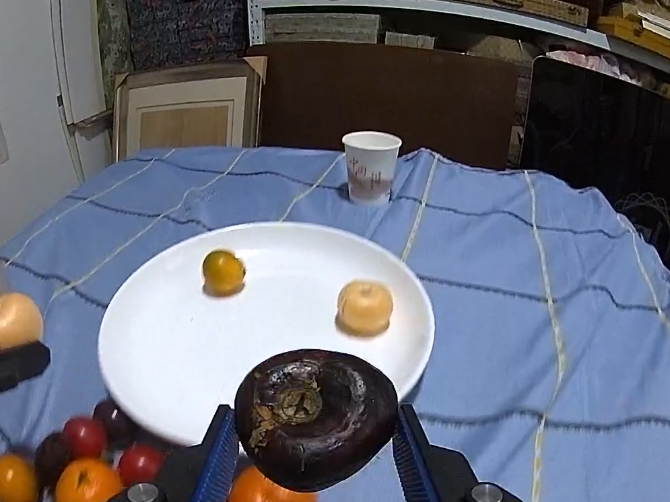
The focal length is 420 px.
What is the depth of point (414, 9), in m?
1.01
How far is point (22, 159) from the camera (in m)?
1.13
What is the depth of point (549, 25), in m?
0.90
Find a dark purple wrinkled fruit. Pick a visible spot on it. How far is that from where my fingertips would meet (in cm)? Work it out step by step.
Where the fingertips would meet: pixel (320, 425), depth ≈ 12.9 cm
Dark purple wrinkled fruit: pixel (314, 418), depth ≈ 11.1 cm
Forward = object depth − fingertip depth = 11.1 − 12.9 = -1.8 cm
Right of the fingertips ≈ -0.2 cm
Down from the fingertips ≈ -0.7 cm
Total distance = √(forward² + right² + down²) = √((-1.8)² + (-0.2)² + (-0.7)²) = 1.9 cm
